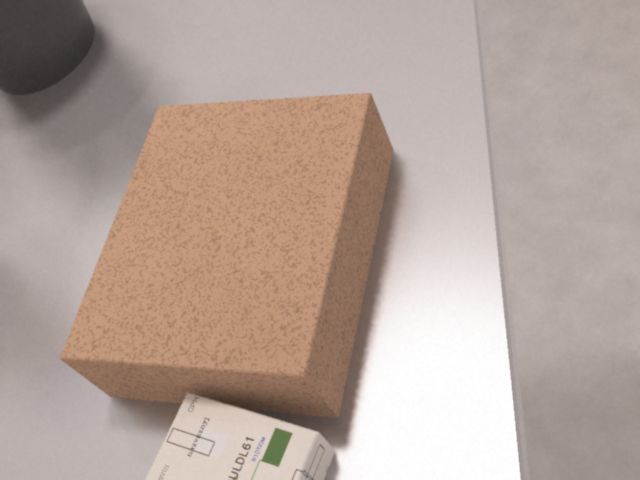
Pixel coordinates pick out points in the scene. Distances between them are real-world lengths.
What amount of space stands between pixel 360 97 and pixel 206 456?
207 mm

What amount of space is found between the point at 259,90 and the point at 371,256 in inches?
6.63

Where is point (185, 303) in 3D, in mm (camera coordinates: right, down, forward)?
(-68, 32, 423)

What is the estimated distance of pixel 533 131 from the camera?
5.083 ft

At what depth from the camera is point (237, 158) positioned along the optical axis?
0.467m

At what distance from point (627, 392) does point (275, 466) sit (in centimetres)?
98.0

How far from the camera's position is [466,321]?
0.426 m

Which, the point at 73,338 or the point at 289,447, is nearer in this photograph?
the point at 289,447

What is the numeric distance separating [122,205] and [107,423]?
12.2 cm

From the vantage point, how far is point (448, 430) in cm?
39.8

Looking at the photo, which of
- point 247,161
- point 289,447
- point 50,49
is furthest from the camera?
point 50,49

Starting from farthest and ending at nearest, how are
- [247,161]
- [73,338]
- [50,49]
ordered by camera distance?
[50,49] → [247,161] → [73,338]

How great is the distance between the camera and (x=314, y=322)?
0.392m

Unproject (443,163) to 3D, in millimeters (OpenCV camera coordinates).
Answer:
(72, -44, 486)

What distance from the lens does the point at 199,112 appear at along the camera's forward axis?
49.8 cm

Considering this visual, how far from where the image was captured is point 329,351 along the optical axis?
40.7cm

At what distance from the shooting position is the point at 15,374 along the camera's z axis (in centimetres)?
50.3

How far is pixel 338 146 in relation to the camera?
0.448 m

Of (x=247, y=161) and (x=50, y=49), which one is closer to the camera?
(x=247, y=161)

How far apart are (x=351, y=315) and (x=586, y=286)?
3.286 feet

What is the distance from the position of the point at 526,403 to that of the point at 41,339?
0.924 metres

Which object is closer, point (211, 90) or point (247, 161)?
point (247, 161)

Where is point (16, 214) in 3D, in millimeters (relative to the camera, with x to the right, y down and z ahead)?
(-211, -18, 581)
